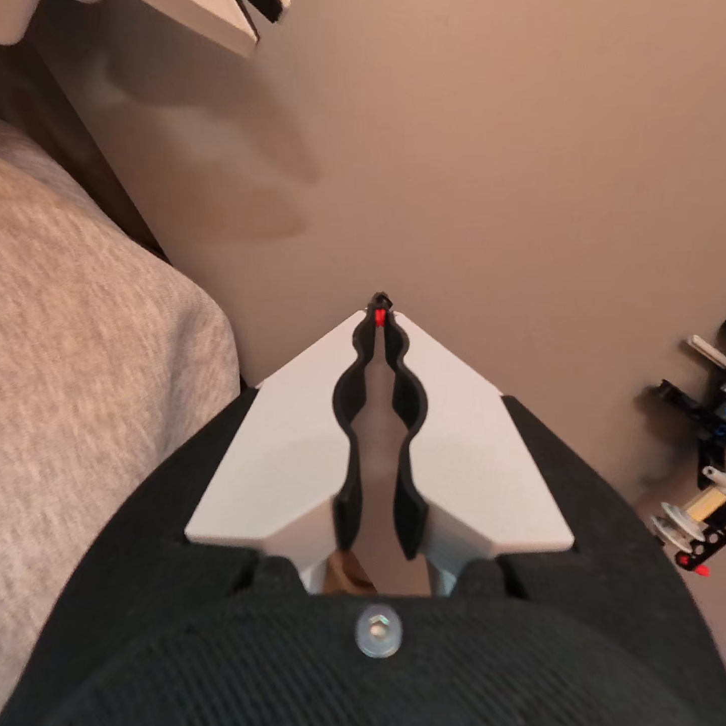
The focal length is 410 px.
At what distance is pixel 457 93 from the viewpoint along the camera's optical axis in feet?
0.484

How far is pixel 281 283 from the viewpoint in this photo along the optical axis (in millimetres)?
180

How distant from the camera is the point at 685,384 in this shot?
0.612ft

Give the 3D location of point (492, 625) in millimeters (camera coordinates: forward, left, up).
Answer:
(51, -16, -32)

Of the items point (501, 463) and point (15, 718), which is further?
point (501, 463)

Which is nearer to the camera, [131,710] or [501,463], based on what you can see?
[131,710]

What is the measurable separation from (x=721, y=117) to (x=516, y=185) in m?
0.078

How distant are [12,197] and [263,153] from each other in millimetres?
87

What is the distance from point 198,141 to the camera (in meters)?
0.160

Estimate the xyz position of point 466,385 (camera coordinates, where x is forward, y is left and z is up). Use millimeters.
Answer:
(96, -25, -5)

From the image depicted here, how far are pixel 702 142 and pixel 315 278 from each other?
16.2 centimetres

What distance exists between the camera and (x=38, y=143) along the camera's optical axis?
0.166 metres

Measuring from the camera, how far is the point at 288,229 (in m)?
0.171

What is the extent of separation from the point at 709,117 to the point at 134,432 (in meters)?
0.242

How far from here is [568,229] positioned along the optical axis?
16.3 cm

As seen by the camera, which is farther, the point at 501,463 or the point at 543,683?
the point at 501,463

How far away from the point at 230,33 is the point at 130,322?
100 millimetres

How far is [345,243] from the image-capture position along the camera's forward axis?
6.76 inches

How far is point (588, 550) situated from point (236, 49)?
0.130 m

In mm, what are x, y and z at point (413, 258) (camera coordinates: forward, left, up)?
(173, -22, 46)

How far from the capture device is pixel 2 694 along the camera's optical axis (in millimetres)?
116
